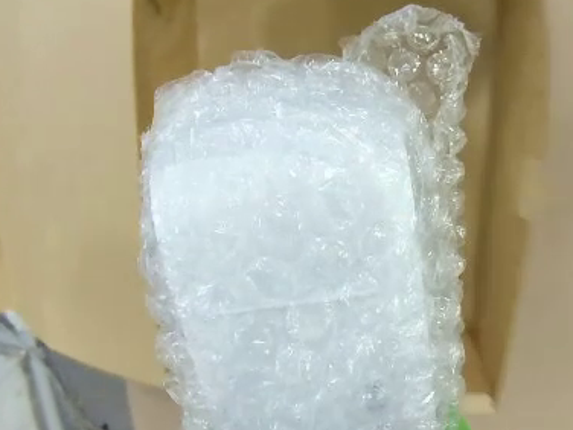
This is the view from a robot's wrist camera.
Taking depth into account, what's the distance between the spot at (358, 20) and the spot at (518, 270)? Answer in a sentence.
Between the spot at (358, 20) and the spot at (518, 270), the distance is 0.167 m.
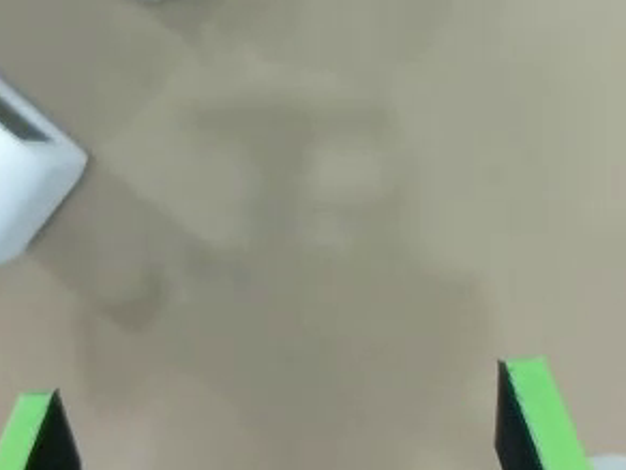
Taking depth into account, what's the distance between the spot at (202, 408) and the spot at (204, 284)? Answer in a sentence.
Between the spot at (202, 408) and the spot at (204, 284), the distance is 0.051 m.
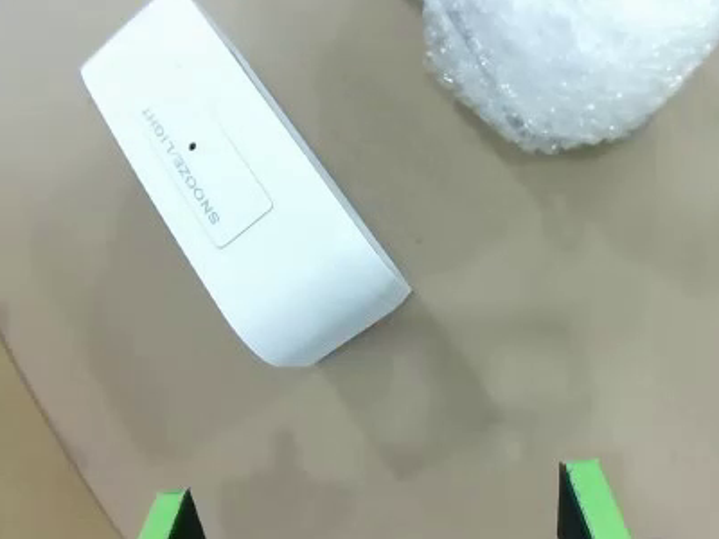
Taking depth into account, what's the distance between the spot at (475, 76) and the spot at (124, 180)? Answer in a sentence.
Between the spot at (475, 76) and the spot at (124, 180), the distance is 0.160 m.
